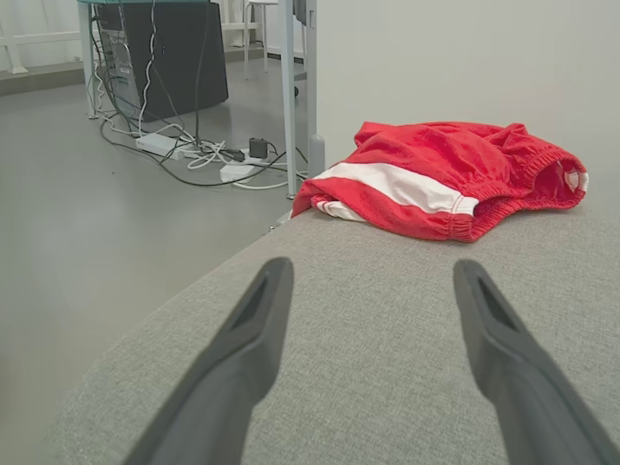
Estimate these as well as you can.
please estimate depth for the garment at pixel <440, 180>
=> 36.3 centimetres.
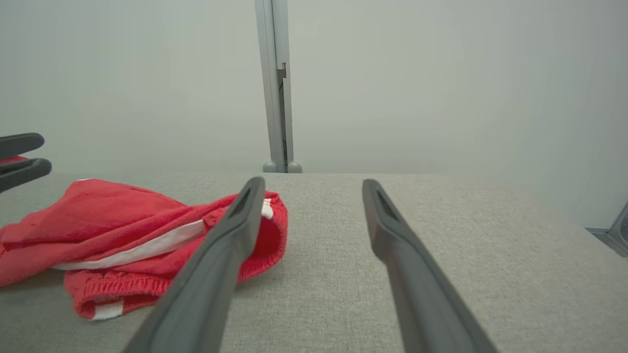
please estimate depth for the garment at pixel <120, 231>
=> 20.1 centimetres.
